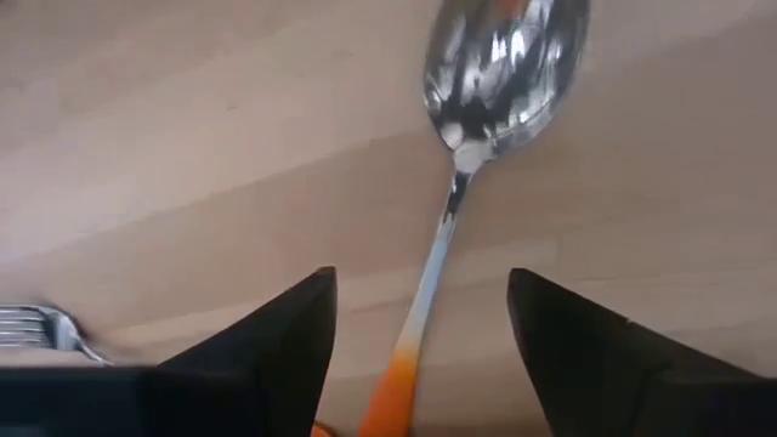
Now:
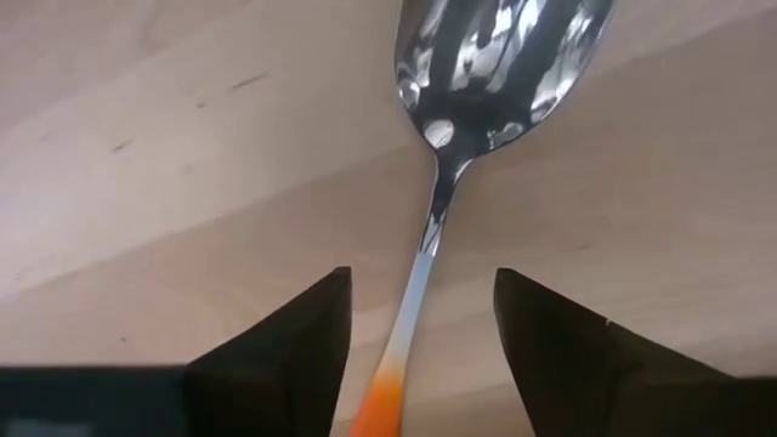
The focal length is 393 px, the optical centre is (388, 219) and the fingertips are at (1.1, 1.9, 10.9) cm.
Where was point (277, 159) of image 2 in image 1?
[340, 125]
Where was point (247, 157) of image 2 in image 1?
[318, 122]
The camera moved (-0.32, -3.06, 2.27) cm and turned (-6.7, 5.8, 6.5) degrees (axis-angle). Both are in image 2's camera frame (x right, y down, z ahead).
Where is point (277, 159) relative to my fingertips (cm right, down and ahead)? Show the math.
Same point in image 1: (340, 125)
Lens distortion: small
With the camera's turn undone = (340, 125) rotated by (6.7, -5.8, -6.5) degrees = (283, 81)
Disparity in y = 81 - 159 = -78 px
Pixels from centre = 81 - 219 = -138 px
Depth = (focal length · move down - pixels from centre · move ahead) / disparity = (393 · (-3.06) - (-138) · 2.27) / (-78) = (-1202.58 - (-313.26)) / (-78) = -889.32 / (-78) = 11.4 cm
Right of the camera = (x - centre x) · depth / focal length = (277 - 388) · 11.4 / 393 = -3.2 cm
Down from the camera = (y - centre y) · depth / focal length = (159 - 219) · 11.4 / 393 = -1.7 cm
From the fingertips = (right, down, depth) - fingertips = (-3.2, -1.7, 11.4) - (1.1, 1.9, 10.9) = (-4.3, -3.6, 0.5) cm
Would the fingertips close on that exact spot? no
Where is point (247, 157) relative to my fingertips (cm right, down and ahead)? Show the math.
Same point in image 1: (318, 122)
Lens distortion: small
With the camera's turn undone = (318, 122) rotated by (6.7, -5.8, -6.5) degrees = (259, 80)
Disparity in y = 80 - 157 = -77 px
Pixels from centre = 80 - 219 = -139 px
Depth = (focal length · move down - pixels from centre · move ahead) / disparity = (393 · (-3.06) - (-139) · 2.27) / (-77) = (-1202.58 - (-315.53)) / (-77) = -887.05 / (-77) = 11.5 cm
Right of the camera = (x - centre x) · depth / focal length = (247 - 388) · 11.5 / 393 = -4.1 cm
Down from the camera = (y - centre y) · depth / focal length = (157 - 219) · 11.5 / 393 = -1.8 cm
From the fingertips = (right, down, depth) - fingertips = (-4.1, -1.8, 11.5) - (1.1, 1.9, 10.9) = (-5.2, -3.7, 0.6) cm
Would the fingertips close on that exact spot? no
